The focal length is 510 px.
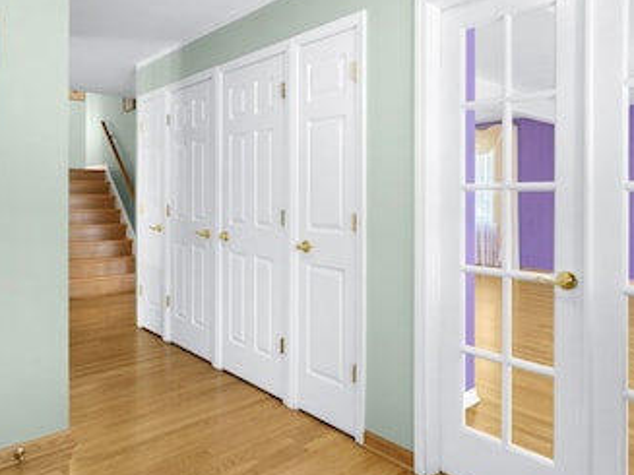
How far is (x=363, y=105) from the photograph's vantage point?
2423 mm

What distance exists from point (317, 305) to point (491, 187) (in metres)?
1.22

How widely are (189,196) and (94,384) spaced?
1423 millimetres

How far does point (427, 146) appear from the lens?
2174mm

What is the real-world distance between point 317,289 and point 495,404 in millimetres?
1061

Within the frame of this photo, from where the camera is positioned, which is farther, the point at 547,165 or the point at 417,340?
the point at 417,340

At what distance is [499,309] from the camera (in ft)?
6.63

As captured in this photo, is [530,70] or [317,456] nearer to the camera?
[530,70]

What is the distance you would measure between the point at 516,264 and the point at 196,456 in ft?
5.54

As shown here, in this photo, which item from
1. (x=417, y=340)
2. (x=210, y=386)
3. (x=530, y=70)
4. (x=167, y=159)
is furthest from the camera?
(x=167, y=159)

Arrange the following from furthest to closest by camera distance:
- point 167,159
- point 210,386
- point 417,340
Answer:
point 167,159, point 210,386, point 417,340

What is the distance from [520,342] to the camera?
2.01 m

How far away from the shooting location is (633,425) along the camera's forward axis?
1.78m

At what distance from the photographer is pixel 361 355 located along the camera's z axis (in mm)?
2548

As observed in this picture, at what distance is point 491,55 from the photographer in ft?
6.44

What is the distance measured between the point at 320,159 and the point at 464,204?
897 mm

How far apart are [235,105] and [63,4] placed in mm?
1180

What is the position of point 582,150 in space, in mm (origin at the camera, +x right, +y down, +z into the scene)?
(922, -306, 1710)

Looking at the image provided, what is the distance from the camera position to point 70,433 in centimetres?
267

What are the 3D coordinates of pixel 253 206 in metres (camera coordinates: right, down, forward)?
(-0.39, -0.21, 3.24)

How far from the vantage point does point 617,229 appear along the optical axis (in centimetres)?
166

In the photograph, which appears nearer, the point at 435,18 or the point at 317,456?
the point at 435,18

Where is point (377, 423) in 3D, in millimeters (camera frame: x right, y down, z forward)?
(294, 866, 2516)
